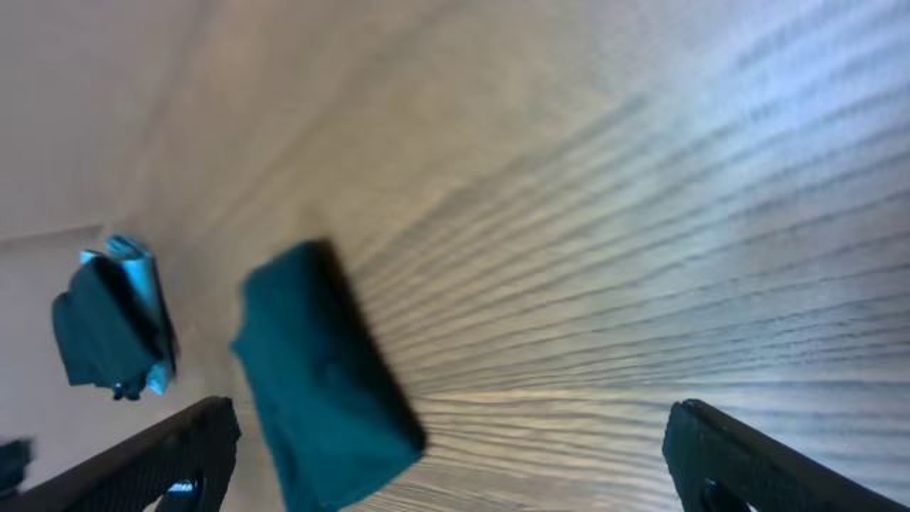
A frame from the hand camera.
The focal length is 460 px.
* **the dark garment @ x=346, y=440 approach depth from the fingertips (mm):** 175
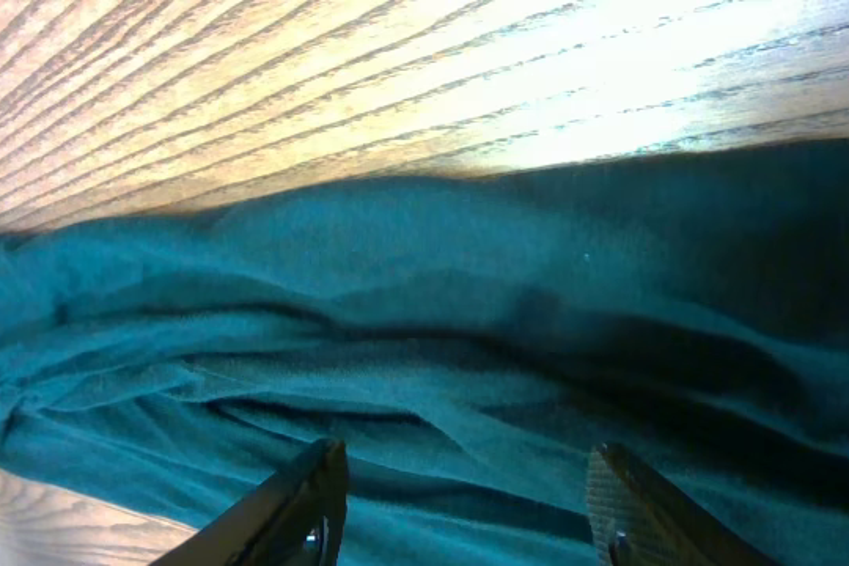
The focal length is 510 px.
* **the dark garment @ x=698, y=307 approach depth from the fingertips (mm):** 39
